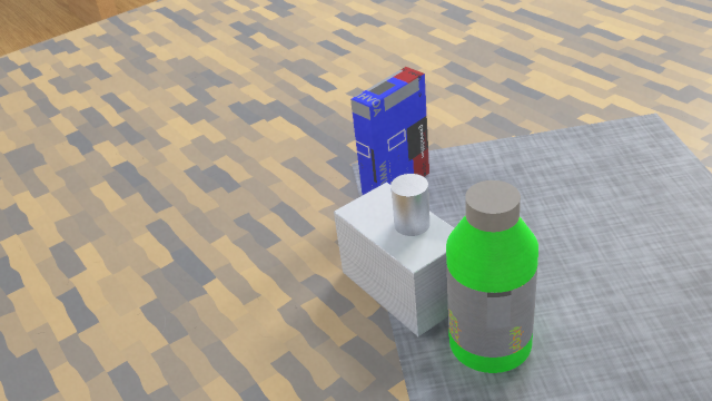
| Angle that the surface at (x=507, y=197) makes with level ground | 0° |
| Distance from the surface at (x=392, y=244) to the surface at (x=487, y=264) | 0.084 meters |
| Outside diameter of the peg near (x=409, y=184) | 0.024 meters |
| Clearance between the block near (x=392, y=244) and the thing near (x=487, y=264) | 0.007 meters |
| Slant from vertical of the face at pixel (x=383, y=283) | 0° |
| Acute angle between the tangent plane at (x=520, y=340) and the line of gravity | 0° |
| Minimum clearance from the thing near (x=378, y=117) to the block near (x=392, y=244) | 0.042 meters |
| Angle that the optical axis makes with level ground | 38° |
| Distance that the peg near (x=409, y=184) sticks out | 0.033 meters |
